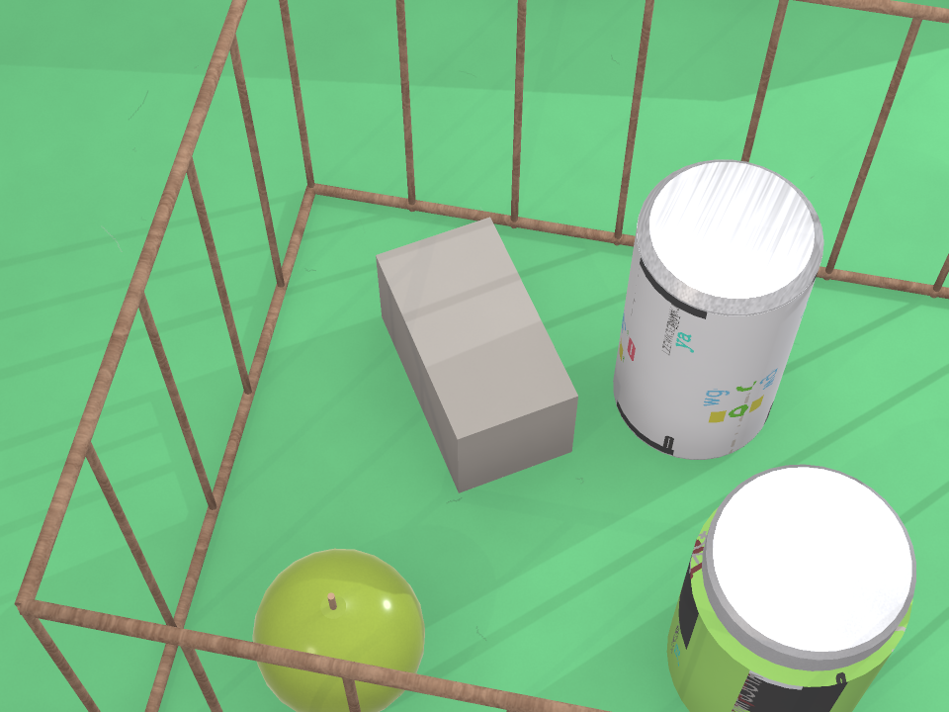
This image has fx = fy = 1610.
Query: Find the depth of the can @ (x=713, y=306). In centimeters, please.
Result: Estimated at 55.4 cm.
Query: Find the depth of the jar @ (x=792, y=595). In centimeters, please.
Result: Estimated at 51.9 cm.
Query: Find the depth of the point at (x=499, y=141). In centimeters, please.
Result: Estimated at 73.7 cm.
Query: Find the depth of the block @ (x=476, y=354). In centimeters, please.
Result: Estimated at 62.6 cm.
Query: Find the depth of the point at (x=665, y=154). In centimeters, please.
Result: Estimated at 73.3 cm.
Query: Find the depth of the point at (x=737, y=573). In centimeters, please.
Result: Estimated at 52.3 cm.
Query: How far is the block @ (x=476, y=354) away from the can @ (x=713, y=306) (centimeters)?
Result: I'd say 11.0 cm.
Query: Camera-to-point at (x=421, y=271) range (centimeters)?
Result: It's about 64.5 cm away.
